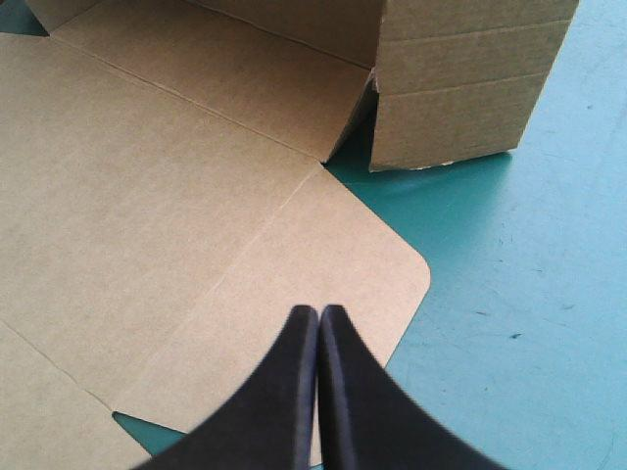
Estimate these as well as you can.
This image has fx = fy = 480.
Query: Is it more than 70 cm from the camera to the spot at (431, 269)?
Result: No.
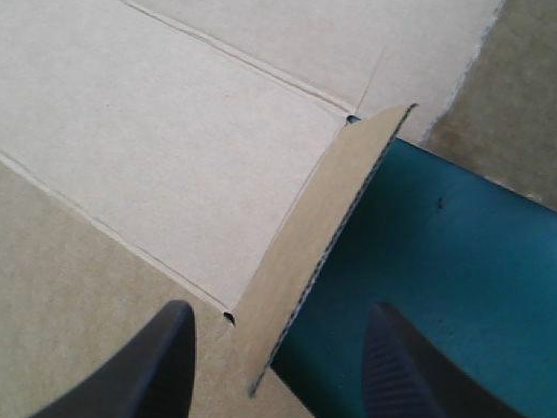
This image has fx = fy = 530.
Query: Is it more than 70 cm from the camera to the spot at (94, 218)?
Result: No.
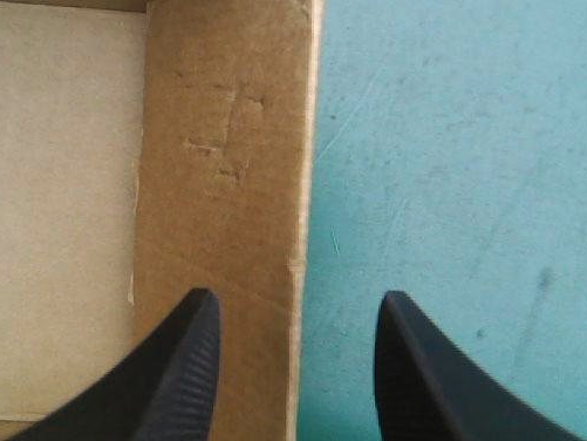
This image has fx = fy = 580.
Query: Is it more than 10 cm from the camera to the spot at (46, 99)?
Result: Yes.
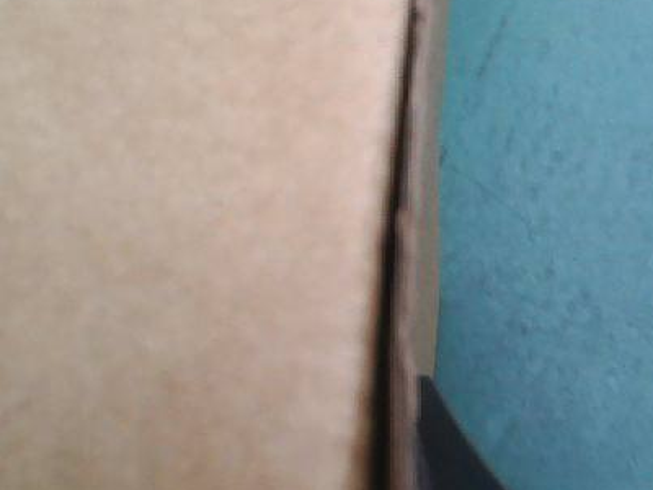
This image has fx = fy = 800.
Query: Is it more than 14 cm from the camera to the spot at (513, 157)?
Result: Yes.
